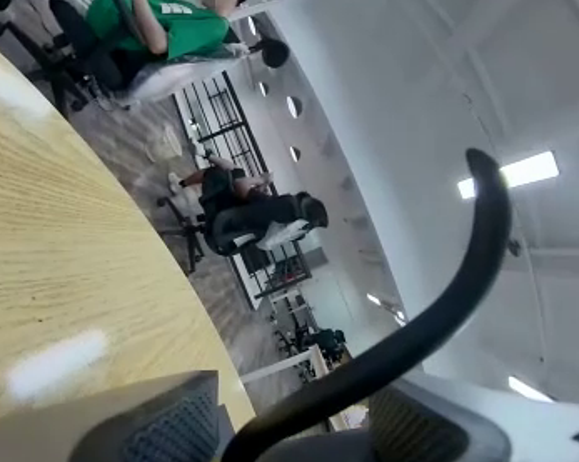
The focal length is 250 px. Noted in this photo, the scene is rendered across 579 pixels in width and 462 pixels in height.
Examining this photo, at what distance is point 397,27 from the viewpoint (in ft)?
11.26

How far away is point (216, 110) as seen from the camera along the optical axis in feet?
15.32

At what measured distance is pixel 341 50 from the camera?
162.72 inches

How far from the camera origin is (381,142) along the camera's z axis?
4075 millimetres

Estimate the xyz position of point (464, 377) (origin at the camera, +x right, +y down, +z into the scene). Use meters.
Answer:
(3.534, 2.924, 3.975)

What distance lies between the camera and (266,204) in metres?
1.95

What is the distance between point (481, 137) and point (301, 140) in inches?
139.83

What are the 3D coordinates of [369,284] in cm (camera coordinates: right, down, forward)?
(192.6, 127.7, 579.2)

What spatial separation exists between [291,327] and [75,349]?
5919 mm

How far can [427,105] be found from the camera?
368.1cm

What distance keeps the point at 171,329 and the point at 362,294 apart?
6284mm

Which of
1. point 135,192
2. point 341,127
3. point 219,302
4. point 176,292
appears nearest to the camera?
point 176,292

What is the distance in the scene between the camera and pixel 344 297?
6.03 m

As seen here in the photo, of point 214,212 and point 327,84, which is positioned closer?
point 214,212

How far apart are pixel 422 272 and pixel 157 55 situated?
14.595ft

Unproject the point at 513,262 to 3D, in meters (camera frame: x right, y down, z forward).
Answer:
(3.094, 0.404, 2.783)

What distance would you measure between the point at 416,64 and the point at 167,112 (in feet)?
13.24

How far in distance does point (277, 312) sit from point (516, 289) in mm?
4648

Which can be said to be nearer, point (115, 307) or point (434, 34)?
point (115, 307)

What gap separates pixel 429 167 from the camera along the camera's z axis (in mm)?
4054

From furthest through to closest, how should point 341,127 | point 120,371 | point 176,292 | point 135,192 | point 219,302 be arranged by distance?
1. point 341,127
2. point 219,302
3. point 135,192
4. point 176,292
5. point 120,371

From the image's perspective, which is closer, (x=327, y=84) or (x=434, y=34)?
(x=434, y=34)

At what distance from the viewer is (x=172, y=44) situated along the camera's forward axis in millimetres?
932
